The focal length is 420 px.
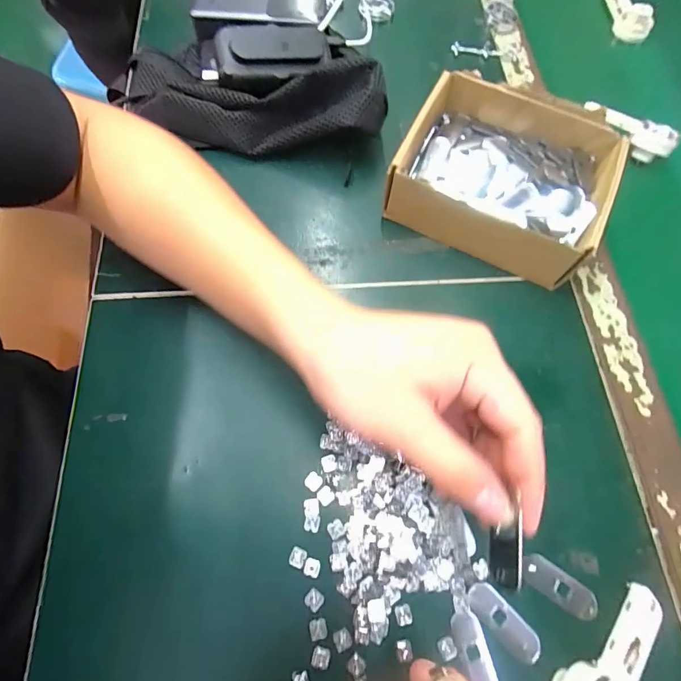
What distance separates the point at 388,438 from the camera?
0.694ft

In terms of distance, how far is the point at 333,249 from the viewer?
1.205 feet

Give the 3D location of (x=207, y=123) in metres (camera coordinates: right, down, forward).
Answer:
(-0.122, -0.198, 0.381)

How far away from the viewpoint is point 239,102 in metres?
0.376

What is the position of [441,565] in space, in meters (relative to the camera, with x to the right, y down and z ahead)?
(0.065, 0.146, 0.275)

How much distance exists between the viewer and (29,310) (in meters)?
0.790

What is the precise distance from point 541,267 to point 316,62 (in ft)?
0.879

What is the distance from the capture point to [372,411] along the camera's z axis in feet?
0.679

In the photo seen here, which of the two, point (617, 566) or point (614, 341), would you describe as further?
point (614, 341)

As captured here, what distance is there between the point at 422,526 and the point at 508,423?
119mm

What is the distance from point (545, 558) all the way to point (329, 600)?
0.144m

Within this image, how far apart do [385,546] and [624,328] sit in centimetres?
25.9

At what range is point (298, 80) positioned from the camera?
37.3cm

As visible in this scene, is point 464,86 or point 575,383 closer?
point 575,383

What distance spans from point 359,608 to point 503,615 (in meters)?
0.090

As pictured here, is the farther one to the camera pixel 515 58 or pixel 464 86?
pixel 515 58

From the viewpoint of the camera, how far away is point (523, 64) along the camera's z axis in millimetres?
469

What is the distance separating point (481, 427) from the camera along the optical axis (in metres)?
0.251

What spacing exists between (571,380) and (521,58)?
373mm

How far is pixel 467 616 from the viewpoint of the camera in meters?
0.266

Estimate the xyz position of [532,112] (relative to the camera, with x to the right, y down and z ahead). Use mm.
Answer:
(173, -205, 379)

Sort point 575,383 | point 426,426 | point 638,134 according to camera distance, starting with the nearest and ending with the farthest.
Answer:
point 426,426 → point 575,383 → point 638,134

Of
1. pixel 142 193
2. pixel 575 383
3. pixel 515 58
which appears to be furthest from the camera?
pixel 515 58
